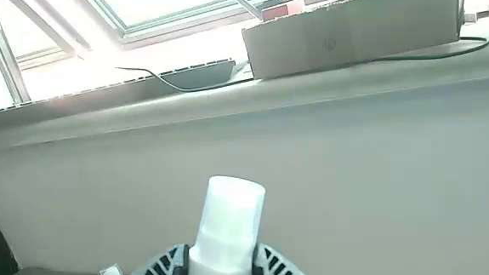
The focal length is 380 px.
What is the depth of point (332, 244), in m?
0.457
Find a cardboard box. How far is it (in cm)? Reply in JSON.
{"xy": [400, 17], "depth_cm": 30.5}
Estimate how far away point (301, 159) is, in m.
0.425
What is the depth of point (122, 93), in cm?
44.0
